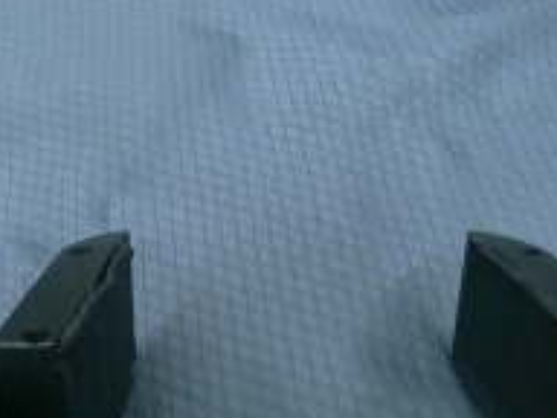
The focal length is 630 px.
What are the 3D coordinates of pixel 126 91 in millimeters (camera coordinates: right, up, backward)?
(-34, 26, -140)

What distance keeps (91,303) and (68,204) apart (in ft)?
0.18

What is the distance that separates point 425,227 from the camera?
121 millimetres

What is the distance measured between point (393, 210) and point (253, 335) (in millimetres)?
37

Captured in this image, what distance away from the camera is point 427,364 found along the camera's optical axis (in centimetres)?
10.7

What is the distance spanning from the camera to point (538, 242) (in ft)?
0.39

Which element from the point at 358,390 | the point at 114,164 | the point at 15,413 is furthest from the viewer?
the point at 114,164

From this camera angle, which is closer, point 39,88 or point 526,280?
point 526,280

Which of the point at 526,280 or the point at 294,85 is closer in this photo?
the point at 526,280

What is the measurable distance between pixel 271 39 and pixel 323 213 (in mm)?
49

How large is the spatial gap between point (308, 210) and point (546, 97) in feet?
0.19

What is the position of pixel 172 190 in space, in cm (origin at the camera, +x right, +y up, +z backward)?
(-2.1, 0.4, -12.6)

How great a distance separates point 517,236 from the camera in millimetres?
120

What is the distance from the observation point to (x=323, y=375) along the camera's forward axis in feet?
0.35

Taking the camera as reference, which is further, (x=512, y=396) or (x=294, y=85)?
(x=294, y=85)

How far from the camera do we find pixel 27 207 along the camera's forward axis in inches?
4.89

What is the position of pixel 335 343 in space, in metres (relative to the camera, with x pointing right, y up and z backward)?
(0.010, -0.024, -0.109)

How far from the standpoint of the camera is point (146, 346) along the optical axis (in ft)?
0.36

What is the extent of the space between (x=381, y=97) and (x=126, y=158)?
0.06 meters

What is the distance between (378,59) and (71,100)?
2.73 inches

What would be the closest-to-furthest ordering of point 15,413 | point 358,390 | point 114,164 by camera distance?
point 15,413
point 358,390
point 114,164

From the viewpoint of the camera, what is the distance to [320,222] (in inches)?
4.82

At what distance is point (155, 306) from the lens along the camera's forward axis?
113mm
